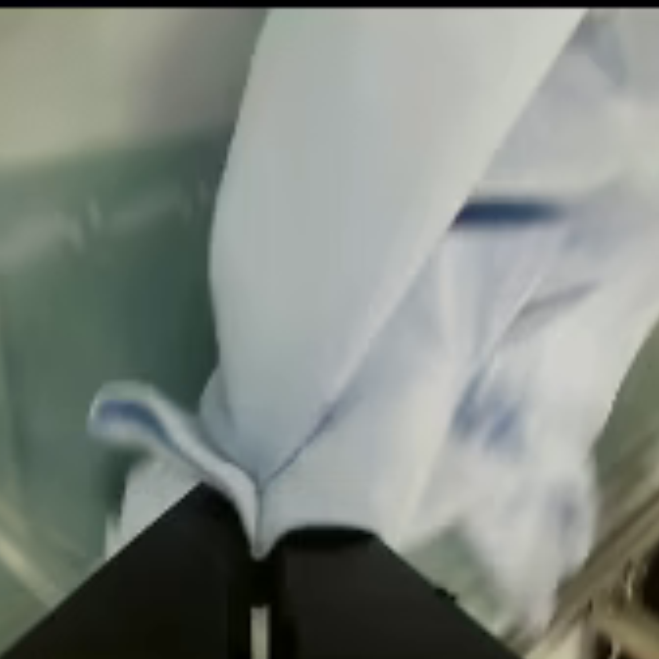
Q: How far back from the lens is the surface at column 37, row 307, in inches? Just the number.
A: 9.0
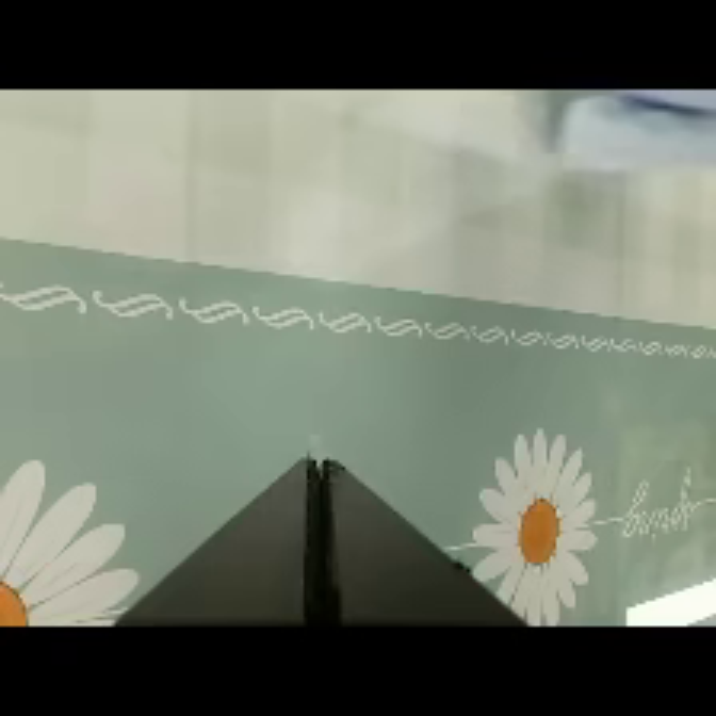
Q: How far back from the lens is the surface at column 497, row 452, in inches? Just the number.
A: 16.8
